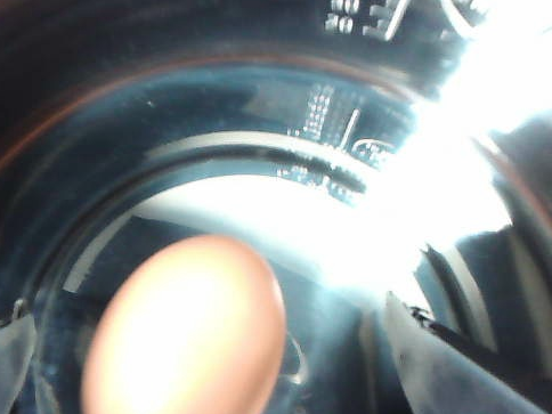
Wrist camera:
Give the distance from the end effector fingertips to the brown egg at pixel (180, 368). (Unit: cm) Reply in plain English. Right now, the brown egg at pixel (180, 368) is 3.4 centimeters from the gripper tips.
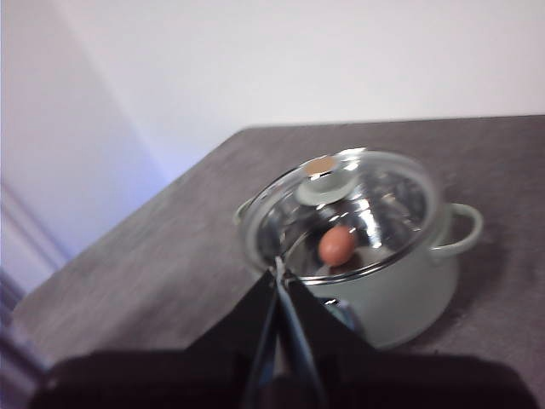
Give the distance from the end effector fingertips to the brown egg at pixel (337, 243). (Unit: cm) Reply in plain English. Right now, the brown egg at pixel (337, 243) is 34.8 centimeters from the gripper tips.
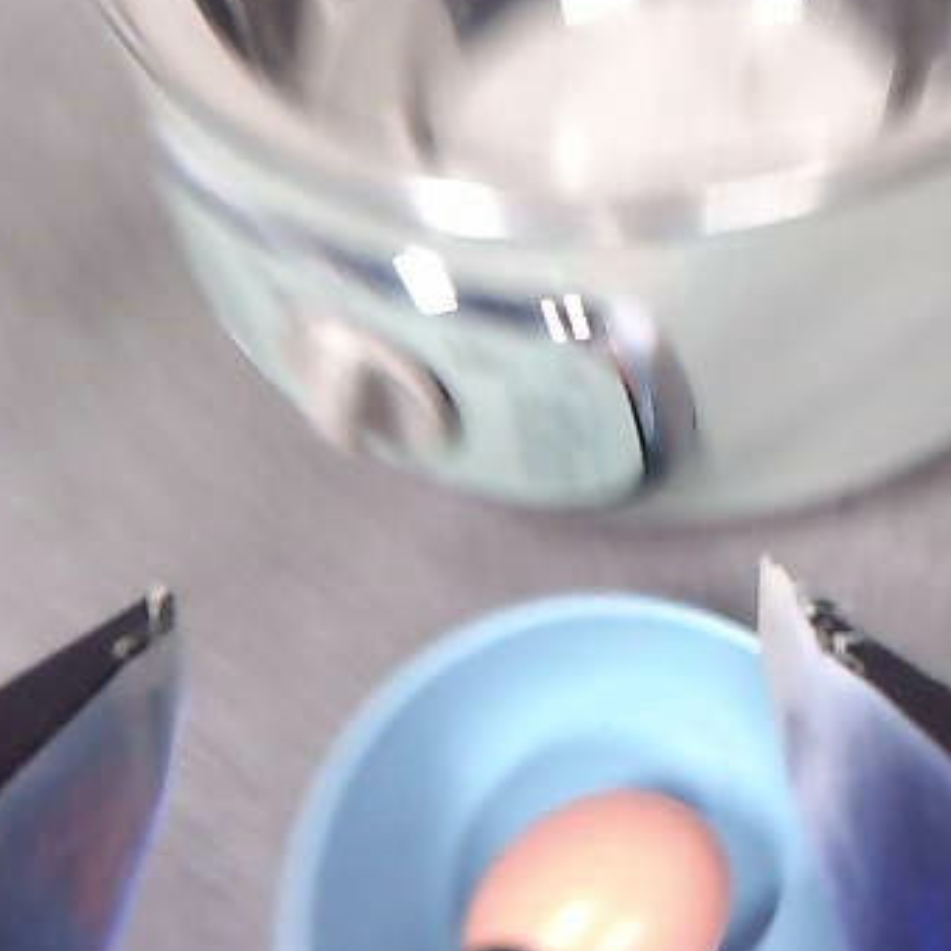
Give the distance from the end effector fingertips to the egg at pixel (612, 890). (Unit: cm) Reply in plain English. Right now, the egg at pixel (612, 890) is 13.9 centimeters from the gripper tips.
